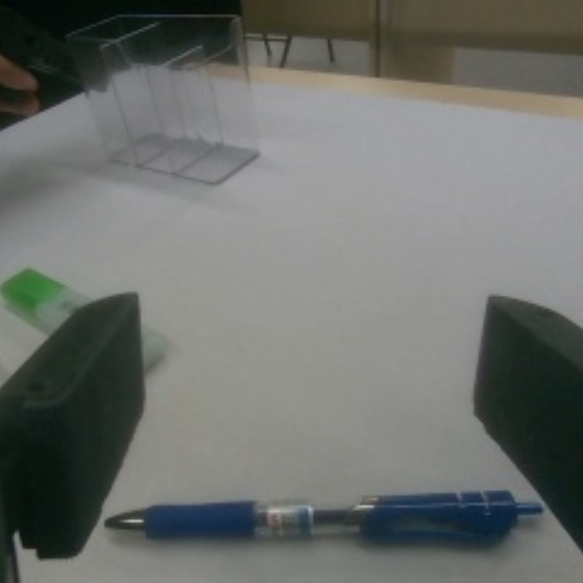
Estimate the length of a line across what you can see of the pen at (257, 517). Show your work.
True span ≈ 13.6 cm
Edge pixels: (115, 517), (518, 517)
Span in the image = 518 − 115 = 403 px
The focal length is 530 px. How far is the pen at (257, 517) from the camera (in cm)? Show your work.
Depth = focal length × true span ÷ span in the image = 530 × 13.6 ÷ 403 = 17.9 cm
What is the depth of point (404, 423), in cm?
21.2
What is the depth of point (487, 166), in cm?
35.9
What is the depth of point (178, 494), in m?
0.201
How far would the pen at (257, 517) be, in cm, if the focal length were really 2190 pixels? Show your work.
Depth = focal length × true span ÷ span in the image = 2190 × 13.6 ÷ 403 = 73.9 cm
